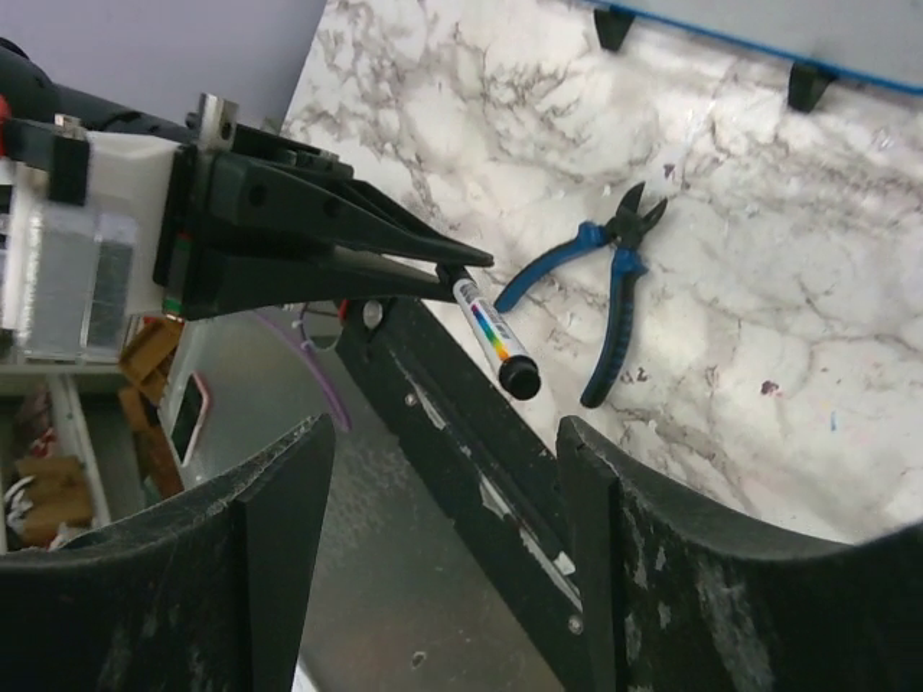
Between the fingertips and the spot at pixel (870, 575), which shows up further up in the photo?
the fingertips
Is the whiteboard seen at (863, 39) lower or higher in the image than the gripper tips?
higher
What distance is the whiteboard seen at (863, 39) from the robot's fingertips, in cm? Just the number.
27.2
